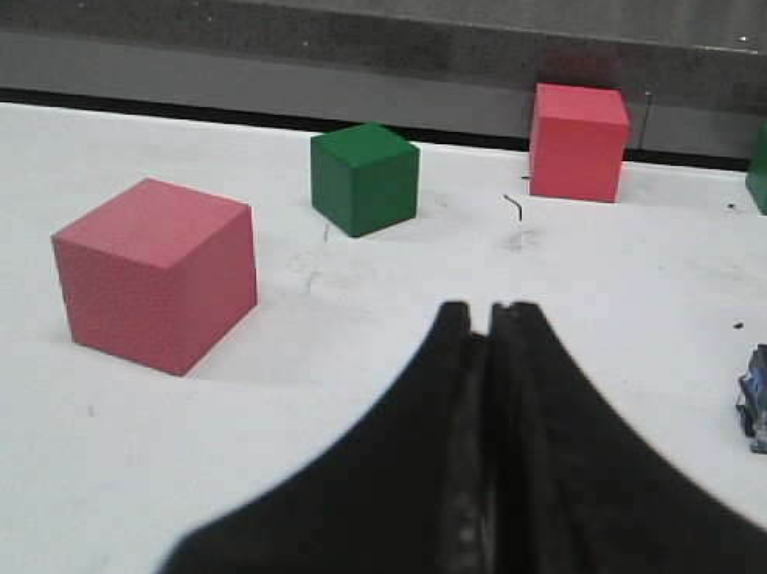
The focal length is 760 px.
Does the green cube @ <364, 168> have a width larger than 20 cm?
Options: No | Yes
No
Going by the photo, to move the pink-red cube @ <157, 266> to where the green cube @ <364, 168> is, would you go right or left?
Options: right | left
right
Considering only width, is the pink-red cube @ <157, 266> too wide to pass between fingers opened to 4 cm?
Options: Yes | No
Yes
